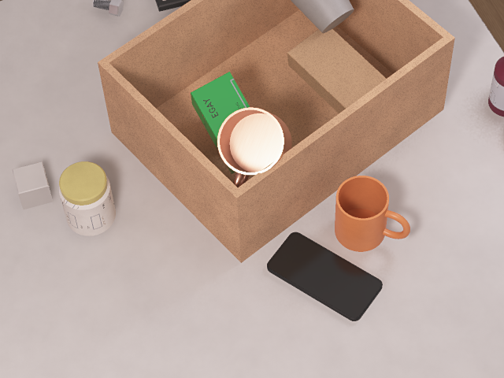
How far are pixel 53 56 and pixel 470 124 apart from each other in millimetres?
652

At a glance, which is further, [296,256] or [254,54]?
[254,54]

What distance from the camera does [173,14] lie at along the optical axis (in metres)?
1.925

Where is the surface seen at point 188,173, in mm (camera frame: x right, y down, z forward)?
(-87, -21, 1851)

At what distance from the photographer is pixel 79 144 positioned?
2.015m

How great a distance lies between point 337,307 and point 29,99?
23.08 inches

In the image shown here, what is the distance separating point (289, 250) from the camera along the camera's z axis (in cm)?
189.7

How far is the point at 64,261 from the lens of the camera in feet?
6.256

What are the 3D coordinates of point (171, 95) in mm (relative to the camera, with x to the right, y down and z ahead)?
(-122, -141, 2049)

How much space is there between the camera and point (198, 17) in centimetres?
195.8

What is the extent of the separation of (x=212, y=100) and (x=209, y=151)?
0.135 metres

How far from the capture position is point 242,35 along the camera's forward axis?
207.4 centimetres

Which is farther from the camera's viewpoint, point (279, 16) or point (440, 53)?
point (279, 16)

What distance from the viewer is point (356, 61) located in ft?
6.447

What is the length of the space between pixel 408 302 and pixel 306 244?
165mm

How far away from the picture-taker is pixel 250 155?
1.851 m

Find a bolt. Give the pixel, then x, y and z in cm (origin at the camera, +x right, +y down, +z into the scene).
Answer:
(110, 6), at (-22.3, -28.7, 212.9)

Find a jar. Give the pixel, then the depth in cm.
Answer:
[87,198], 184.8 cm
